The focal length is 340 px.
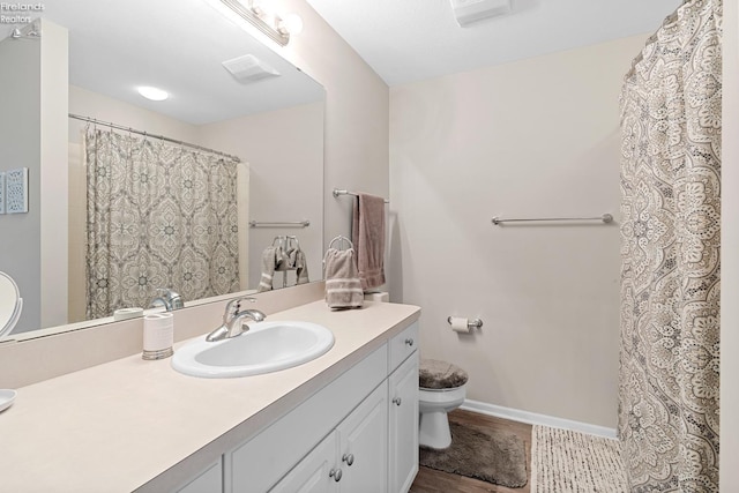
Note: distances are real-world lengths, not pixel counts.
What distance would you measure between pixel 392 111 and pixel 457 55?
587mm

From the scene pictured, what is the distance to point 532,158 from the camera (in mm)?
2078

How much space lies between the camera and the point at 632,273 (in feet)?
4.79

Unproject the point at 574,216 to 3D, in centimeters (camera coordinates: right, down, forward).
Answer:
(119, -17, 198)

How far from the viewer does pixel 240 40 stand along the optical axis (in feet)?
4.36

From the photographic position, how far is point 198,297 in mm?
1187

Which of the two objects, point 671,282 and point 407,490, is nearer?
point 671,282

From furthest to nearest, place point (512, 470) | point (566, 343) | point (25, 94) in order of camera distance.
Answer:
point (566, 343) > point (512, 470) > point (25, 94)

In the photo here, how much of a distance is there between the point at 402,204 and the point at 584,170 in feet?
3.71

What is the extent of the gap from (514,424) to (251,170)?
6.84 ft

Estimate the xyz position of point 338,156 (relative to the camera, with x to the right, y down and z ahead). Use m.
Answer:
(-0.17, -0.51, 1.93)

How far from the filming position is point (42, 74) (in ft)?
2.67

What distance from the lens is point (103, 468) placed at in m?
0.49

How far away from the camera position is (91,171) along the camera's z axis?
917mm

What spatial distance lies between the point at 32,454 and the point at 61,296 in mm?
466

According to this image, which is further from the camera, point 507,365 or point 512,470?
point 507,365

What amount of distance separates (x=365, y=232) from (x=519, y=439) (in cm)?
146

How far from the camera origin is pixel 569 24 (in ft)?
5.81

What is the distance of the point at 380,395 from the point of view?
1192 millimetres

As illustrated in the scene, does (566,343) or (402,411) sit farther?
(566,343)

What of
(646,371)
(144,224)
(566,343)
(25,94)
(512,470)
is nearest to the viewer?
(25,94)

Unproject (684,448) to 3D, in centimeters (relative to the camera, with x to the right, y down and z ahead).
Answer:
(93, 60, 101)

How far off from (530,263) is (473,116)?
3.34ft
